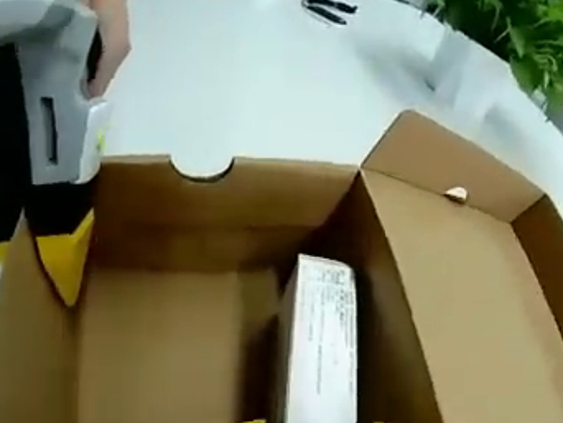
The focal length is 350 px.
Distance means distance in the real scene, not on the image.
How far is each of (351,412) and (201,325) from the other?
0.110m

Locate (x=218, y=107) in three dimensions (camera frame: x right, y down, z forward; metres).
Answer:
(-0.066, -0.109, 0.348)

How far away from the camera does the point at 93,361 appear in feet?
0.532

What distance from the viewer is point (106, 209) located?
162 millimetres

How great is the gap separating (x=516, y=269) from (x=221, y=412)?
7.90 inches

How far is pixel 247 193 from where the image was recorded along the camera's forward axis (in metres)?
0.172

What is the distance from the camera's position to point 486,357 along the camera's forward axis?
122 millimetres

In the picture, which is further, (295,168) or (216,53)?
(216,53)

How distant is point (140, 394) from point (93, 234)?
0.092 m

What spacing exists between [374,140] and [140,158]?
28.8cm

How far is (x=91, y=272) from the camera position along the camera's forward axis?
198mm

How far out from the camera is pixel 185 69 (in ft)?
1.293

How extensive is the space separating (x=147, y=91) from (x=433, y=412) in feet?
1.252

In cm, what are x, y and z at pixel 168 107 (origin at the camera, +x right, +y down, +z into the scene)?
(-11.5, -10.9, 33.3)

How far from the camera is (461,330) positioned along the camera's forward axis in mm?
126

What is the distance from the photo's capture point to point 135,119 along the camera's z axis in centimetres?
31.1

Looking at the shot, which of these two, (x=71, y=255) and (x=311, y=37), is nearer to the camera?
(x=71, y=255)

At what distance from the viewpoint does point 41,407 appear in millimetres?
109

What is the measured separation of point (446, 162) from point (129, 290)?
20.3 cm

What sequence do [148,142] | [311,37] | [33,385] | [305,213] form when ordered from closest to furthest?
[33,385], [305,213], [148,142], [311,37]

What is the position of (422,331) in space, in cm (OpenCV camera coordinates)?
(5.3, 4.4, 11.7)

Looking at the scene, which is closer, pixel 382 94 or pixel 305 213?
pixel 305 213

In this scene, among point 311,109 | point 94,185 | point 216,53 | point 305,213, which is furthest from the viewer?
point 216,53
